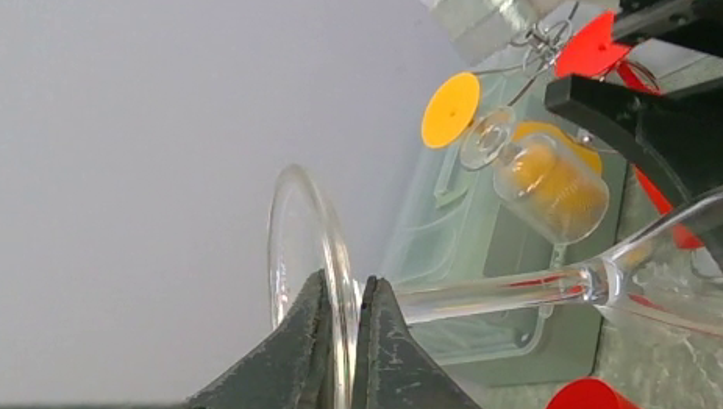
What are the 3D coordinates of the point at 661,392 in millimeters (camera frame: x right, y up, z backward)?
(306, -192, -673)

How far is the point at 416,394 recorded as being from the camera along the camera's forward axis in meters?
0.08

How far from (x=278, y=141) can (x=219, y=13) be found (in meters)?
0.18

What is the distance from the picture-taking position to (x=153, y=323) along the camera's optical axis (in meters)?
0.73

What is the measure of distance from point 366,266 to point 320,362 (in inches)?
30.92

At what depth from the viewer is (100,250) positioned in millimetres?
719

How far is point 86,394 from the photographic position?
67.7cm

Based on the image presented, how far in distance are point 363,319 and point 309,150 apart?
77.3 centimetres

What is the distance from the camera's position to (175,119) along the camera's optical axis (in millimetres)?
796

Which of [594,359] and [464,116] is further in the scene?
[594,359]

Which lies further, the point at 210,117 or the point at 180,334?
the point at 210,117

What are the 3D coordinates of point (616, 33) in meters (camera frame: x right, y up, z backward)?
(0.084, 0.056, -0.219)

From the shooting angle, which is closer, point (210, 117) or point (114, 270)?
point (114, 270)

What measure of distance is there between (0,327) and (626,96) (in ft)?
2.05

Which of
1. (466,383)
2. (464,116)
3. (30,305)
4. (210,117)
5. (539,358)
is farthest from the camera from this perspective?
(466,383)

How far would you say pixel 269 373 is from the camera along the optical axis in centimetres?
9.0

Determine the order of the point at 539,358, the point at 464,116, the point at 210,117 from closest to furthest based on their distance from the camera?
the point at 464,116
the point at 539,358
the point at 210,117

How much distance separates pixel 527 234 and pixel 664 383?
0.684ft

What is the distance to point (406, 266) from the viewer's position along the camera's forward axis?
0.81 meters

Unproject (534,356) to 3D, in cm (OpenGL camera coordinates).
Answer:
(18.9, -16.6, -72.8)

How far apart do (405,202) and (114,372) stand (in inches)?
16.48

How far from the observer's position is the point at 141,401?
700 millimetres

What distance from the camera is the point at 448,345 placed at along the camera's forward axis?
79.0 cm
